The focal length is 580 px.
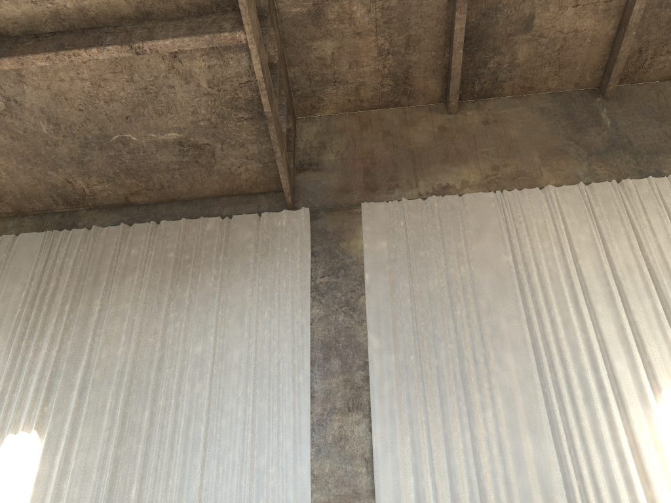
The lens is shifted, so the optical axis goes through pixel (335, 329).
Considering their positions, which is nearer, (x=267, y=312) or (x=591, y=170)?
(x=267, y=312)

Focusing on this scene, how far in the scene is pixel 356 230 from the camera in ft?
35.2

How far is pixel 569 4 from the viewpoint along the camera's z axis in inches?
419

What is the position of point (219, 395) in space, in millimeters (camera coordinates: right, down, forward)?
(-1808, 1031, 9004)

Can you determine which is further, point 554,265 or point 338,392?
point 554,265

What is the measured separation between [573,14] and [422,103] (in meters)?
3.21

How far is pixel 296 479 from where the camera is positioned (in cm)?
816

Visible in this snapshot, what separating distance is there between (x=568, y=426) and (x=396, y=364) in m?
2.61

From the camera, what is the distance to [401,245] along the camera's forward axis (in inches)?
401

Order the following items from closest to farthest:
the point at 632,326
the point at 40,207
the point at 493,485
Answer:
the point at 493,485
the point at 632,326
the point at 40,207

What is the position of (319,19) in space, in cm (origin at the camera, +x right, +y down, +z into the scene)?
(-30, -580, 1077)

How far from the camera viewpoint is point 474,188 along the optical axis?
11.0 m

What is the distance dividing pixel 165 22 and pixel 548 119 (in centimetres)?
764

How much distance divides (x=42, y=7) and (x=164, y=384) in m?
5.79

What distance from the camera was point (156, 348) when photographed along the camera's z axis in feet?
31.4

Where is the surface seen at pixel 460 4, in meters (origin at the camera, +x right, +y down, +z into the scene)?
(2.23, -5.78, 10.23)

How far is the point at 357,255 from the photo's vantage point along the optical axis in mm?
10406

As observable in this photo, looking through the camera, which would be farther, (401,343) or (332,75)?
(332,75)

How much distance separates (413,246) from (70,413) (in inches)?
249

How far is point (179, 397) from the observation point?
357 inches

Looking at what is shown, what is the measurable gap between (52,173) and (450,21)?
26.5ft

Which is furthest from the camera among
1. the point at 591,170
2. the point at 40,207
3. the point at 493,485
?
the point at 40,207

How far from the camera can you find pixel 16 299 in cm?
1044
